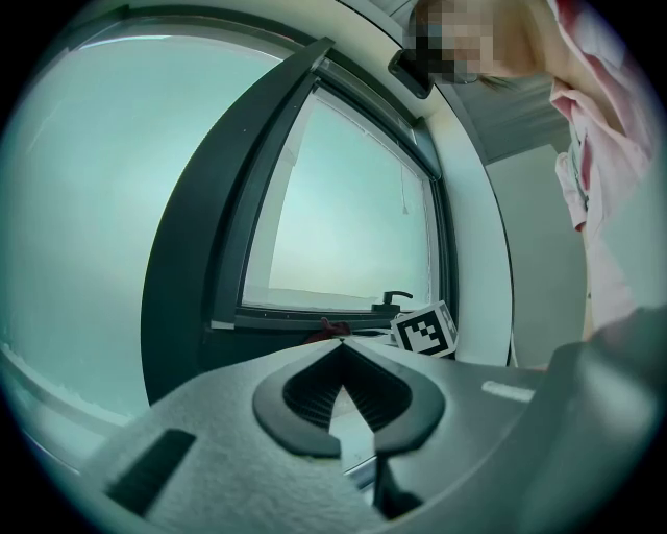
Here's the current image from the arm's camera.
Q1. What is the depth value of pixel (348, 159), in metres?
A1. It's about 0.480 metres away.

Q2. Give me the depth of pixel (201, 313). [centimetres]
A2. About 15.2 centimetres from the camera.

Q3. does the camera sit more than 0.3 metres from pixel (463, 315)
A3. Yes.

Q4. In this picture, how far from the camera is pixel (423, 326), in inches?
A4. I'd estimate 6.8 inches.

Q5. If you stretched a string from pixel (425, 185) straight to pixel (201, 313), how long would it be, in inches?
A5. Straight line: 42.2 inches.

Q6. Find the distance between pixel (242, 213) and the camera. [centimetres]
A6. Looks like 21.3 centimetres.

